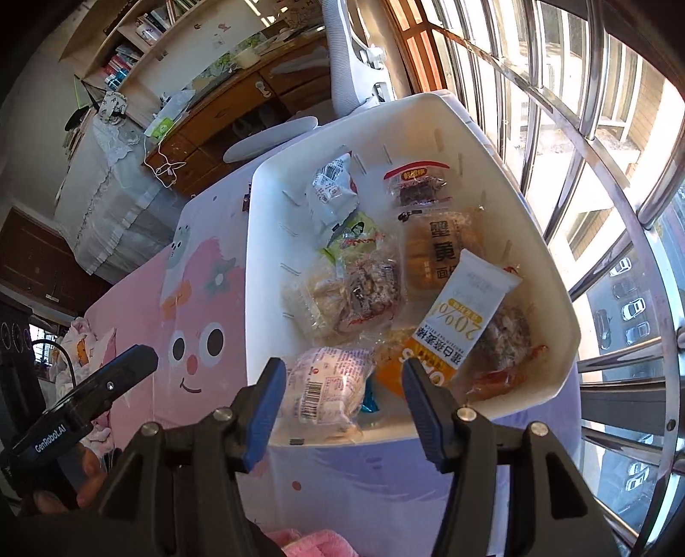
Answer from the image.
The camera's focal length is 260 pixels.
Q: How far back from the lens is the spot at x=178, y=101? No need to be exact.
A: 1.04 meters
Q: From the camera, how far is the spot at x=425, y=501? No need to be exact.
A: 0.17 meters
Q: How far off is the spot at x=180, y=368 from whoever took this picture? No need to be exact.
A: 0.37 meters
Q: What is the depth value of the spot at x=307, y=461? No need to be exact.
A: 0.23 meters
